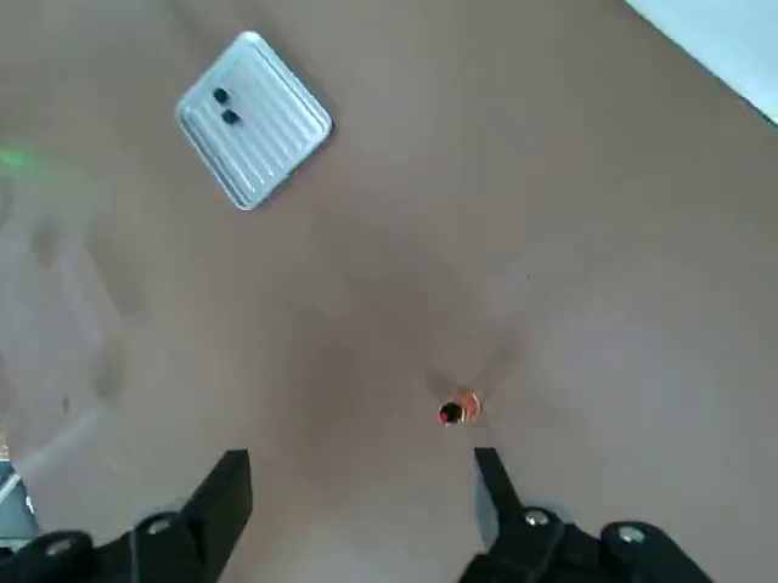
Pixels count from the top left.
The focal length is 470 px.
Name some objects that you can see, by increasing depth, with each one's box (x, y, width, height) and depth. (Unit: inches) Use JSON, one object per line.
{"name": "small orange cylinder", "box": [439, 391, 42, 35], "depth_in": 20.7}
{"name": "silver metal tray", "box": [176, 32, 156, 178], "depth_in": 29.7}

